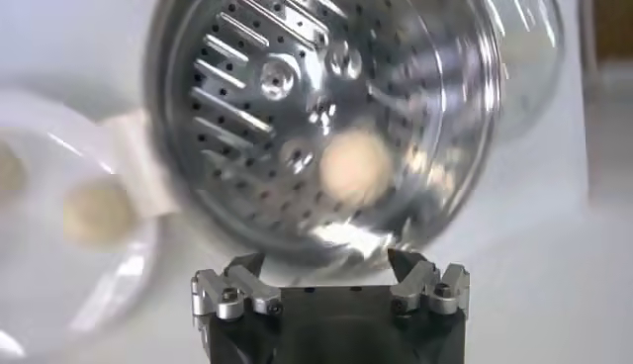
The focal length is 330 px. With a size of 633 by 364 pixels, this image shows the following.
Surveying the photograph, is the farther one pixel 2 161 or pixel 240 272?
pixel 2 161

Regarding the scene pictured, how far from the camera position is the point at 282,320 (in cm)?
13.8

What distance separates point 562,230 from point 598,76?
0.34 metres

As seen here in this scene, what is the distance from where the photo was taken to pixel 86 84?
0.40 meters

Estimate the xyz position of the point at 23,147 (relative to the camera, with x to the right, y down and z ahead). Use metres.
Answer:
(-0.343, -0.044, 0.376)

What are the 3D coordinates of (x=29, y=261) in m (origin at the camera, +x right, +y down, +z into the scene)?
(-0.358, 0.093, 0.401)

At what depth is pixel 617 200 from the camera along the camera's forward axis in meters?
0.65

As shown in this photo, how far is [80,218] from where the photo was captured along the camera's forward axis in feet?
1.35

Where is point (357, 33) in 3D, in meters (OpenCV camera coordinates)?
(0.038, -0.154, 0.330)

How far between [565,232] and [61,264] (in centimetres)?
80.6

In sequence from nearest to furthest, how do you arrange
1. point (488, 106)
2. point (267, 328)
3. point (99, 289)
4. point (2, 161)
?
point (267, 328), point (488, 106), point (2, 161), point (99, 289)

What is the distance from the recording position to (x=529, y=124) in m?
0.60

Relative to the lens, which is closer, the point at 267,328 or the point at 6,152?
the point at 267,328

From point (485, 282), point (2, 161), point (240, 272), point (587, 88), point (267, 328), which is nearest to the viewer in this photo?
point (267, 328)

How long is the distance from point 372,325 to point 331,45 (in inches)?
11.04

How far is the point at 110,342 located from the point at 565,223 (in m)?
0.77

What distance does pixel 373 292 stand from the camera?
16.0 centimetres

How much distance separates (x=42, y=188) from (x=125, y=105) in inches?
5.48

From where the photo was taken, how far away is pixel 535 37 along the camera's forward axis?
580 mm

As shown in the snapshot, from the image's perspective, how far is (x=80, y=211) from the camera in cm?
40.9

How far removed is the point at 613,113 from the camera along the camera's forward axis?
2.233ft

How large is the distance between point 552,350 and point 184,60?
0.76m

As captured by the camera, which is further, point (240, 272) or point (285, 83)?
point (285, 83)
